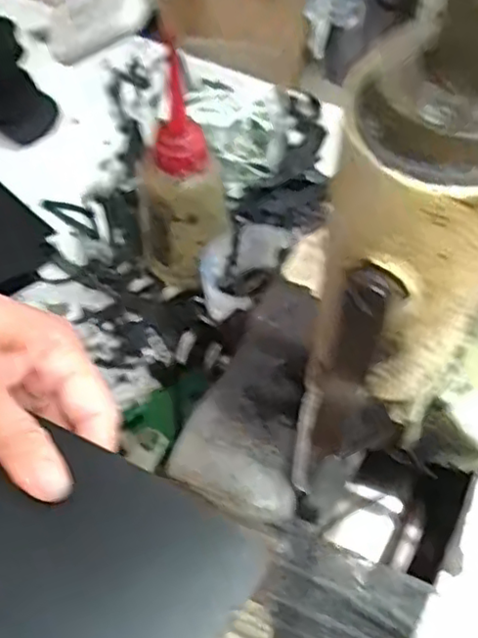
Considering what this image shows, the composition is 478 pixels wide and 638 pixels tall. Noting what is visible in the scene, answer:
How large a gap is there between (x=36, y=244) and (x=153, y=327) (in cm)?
12.7

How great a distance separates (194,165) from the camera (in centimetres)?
44.1

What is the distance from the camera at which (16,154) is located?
626mm

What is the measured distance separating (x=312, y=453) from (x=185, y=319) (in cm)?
22.4

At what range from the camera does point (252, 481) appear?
0.27 metres

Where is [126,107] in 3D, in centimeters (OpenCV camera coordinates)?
(-9.8, -17.6, 62.8)

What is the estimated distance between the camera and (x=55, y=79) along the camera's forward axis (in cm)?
63.8

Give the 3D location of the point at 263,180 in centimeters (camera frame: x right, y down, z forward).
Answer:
(2.1, -10.8, 58.4)

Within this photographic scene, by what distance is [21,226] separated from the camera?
52.9cm

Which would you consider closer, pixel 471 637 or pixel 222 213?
pixel 471 637

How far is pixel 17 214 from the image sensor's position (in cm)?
52.5

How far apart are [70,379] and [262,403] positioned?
0.282 feet

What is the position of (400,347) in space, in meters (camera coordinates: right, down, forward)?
(0.047, 0.009, 0.187)

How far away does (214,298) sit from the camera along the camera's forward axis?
18.26 inches

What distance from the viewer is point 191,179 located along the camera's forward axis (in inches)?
17.61

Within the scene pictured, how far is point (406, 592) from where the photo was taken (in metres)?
0.25

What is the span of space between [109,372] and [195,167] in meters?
0.15

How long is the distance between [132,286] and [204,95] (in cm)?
20.4

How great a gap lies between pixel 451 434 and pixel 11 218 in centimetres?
39.2
